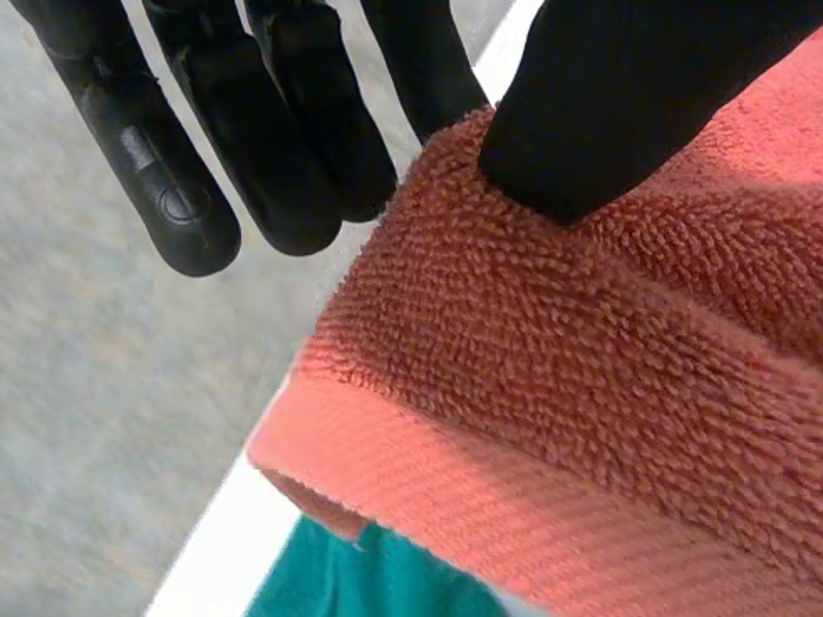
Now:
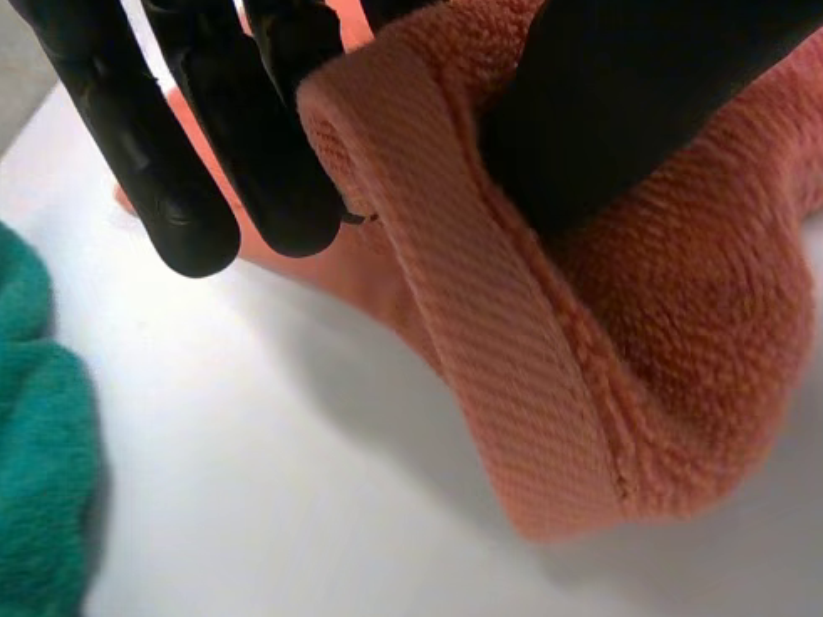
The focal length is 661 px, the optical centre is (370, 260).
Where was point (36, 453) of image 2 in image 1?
out of view
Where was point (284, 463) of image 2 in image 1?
out of view
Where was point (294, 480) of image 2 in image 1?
out of view
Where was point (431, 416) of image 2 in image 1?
out of view
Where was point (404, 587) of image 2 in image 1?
out of view
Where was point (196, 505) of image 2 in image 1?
out of view
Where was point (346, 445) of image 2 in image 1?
out of view
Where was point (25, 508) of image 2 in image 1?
out of view
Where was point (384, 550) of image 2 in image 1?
out of view
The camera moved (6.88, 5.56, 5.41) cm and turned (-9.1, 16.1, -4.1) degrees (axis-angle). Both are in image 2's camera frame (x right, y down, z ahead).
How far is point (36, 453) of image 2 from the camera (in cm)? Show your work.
Match in image 1: out of view, so can't triangulate
Depth ~ 20.1 cm
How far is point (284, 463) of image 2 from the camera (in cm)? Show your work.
Match in image 1: out of view, so can't triangulate
Depth ~ 16.3 cm
